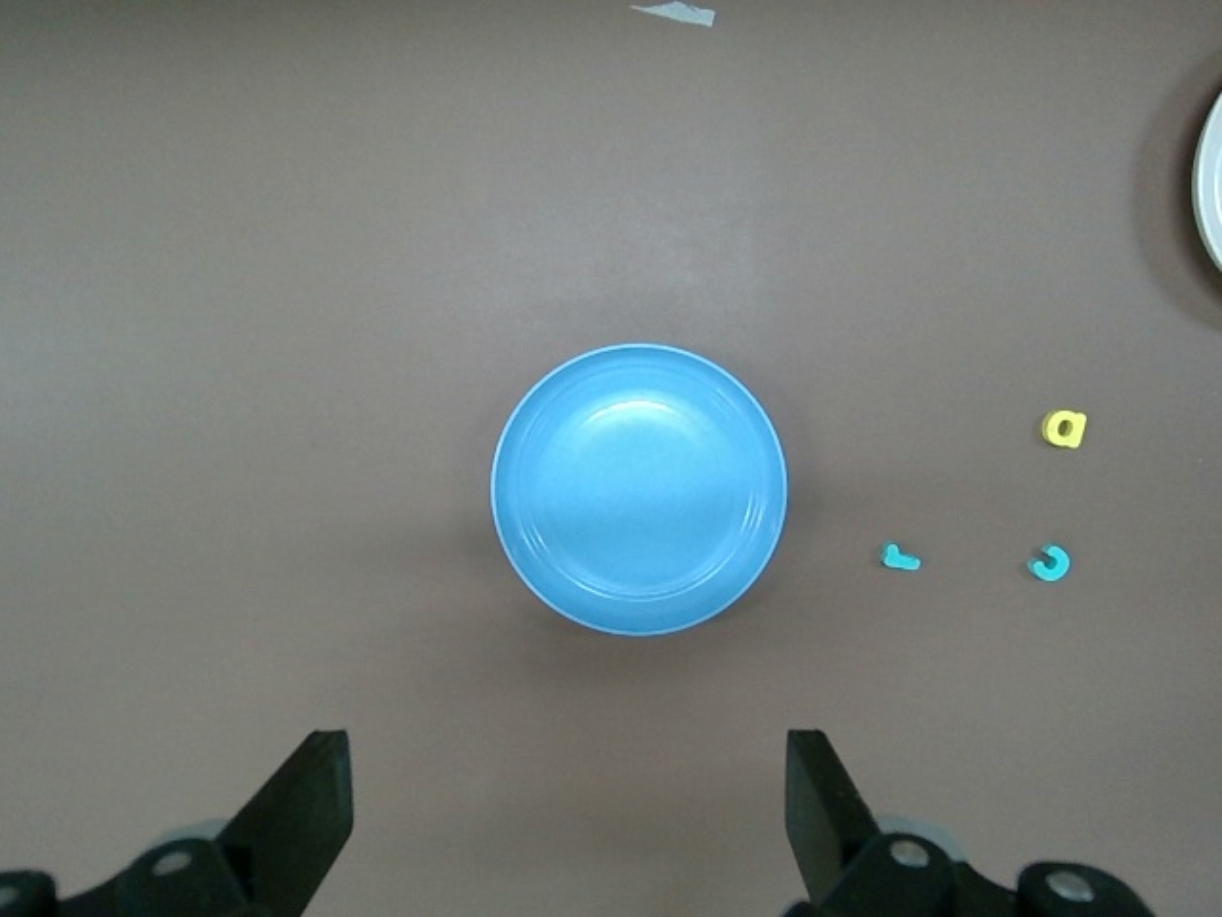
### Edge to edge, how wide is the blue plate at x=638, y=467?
around 0.197 m

